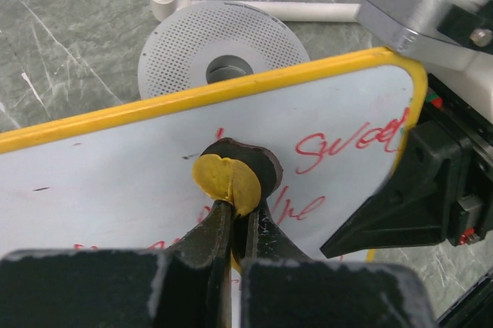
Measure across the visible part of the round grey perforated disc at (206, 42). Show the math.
Actual size ~ 17.3 cm
Opposite edges: (141, 57), (284, 25)
Size in pixels = sqrt((284 - 141)**2 + (57 - 25)**2) = 147 px
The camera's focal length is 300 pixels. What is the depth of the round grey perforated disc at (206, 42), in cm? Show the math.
Depth = focal length * actual size / size in pixels = 300 * 17.3 / 147 = 35.3 cm
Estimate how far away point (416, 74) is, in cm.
12.3
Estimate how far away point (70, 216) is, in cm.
13.8
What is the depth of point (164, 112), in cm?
11.3
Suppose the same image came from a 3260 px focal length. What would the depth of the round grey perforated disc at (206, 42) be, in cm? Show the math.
Depth = focal length * actual size / size in pixels = 3260 * 17.3 / 147 = 383.7 cm
